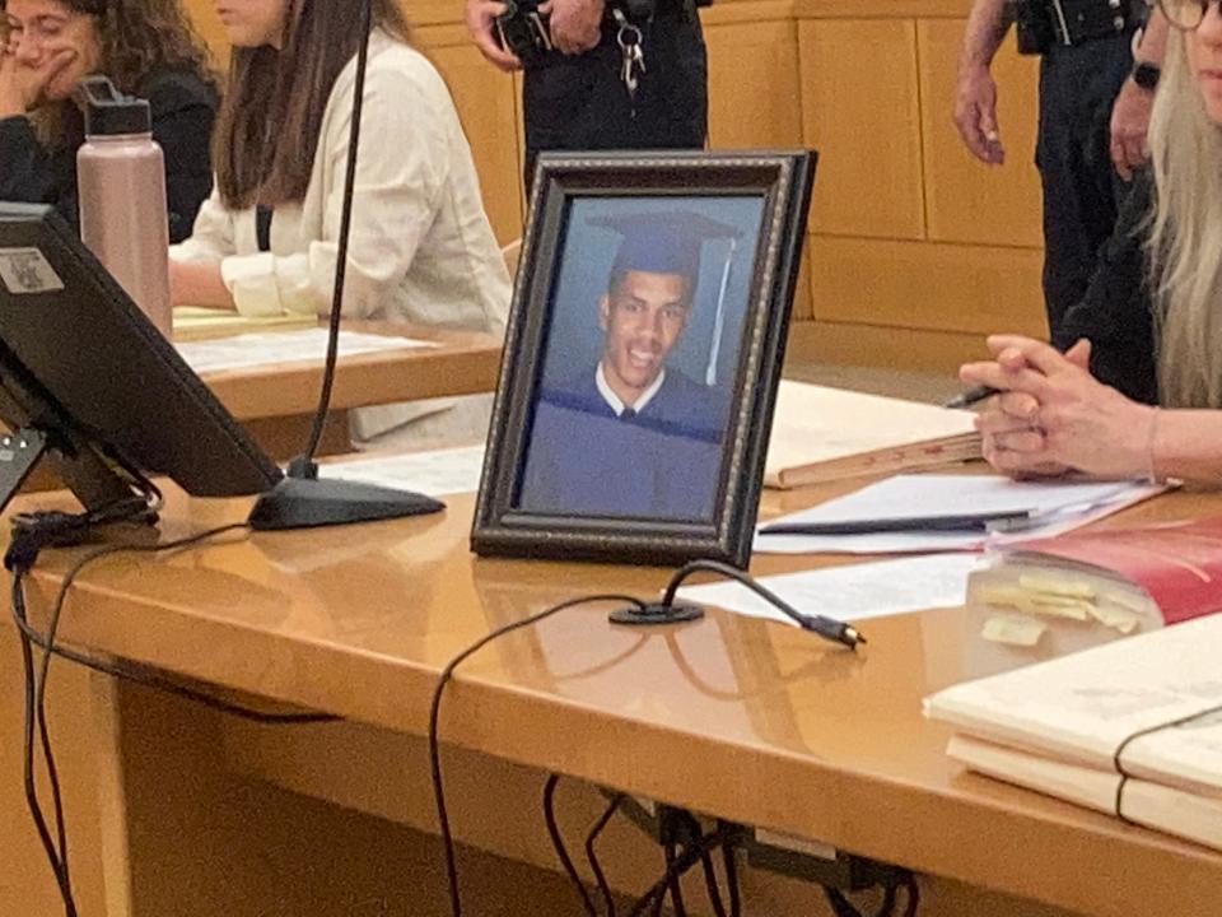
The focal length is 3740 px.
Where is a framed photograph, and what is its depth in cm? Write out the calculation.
Position in the image: (643, 357)
Endpoints: (582, 555), (704, 154)
Apparent size = √((704 - 582)² + (555 - 154)²) = 419 px
Real size ≈ 29.1 cm
Distance from the camera = focal length · real size / apparent size = 3740 · 29.1 / 419 = 259.7 cm
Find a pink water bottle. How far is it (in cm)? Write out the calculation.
Position in the image: (125, 196)
Endpoints: (99, 77), (161, 331)
Apparent size = √((161 - 99)² + (331 - 77)²) = 261 px
Real size ≈ 23.7 cm
Distance from the camera = focal length · real size / apparent size = 3740 · 23.7 / 261 = 339.6 cm
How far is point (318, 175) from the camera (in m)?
4.170
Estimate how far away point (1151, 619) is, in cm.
223.1
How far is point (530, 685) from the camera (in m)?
2.289
